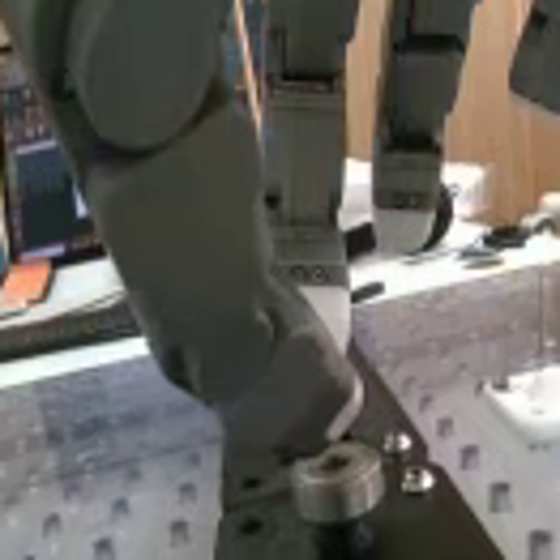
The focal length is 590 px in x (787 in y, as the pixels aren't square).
Question: What is the distance between pixel (x=498, y=19) and the bearing @ (x=335, y=480), measured point to point?
Answer: 278.2 centimetres

Question: Find which of the bearing @ (x=335, y=480) and pixel (x=498, y=19) lies farther from the camera.
Answer: pixel (x=498, y=19)

Question: Report the depth value at pixel (x=14, y=288).
Answer: 103.0 centimetres

Question: Estimate the camera's range to pixel (x=519, y=250).
Answer: 86.2 centimetres

Question: Would you say pixel (x=352, y=220) or pixel (x=502, y=250) is farther from the camera?
Answer: pixel (x=352, y=220)

Question: farther from camera: pixel (x=32, y=147) or pixel (x=391, y=348)?
Answer: pixel (x=32, y=147)

Question: Can you measure pixel (x=352, y=220) to pixel (x=14, y=288)?
Answer: 61.5 centimetres

